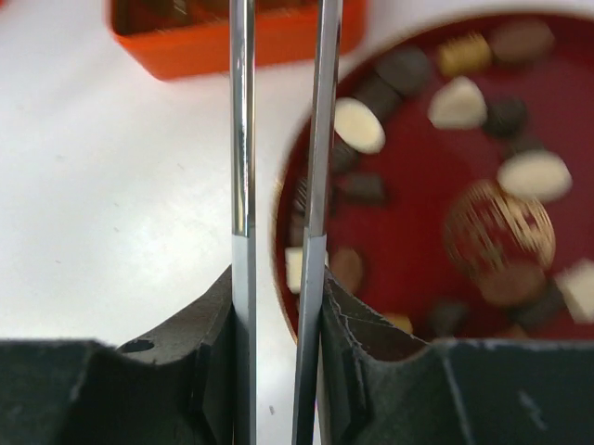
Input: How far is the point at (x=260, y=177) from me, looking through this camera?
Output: 30.6cm
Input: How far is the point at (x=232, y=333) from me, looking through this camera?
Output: 9.6cm
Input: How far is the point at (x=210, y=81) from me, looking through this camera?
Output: 32.1cm
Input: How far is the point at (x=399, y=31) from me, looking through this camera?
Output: 30.5cm
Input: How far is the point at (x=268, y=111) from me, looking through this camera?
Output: 31.1cm
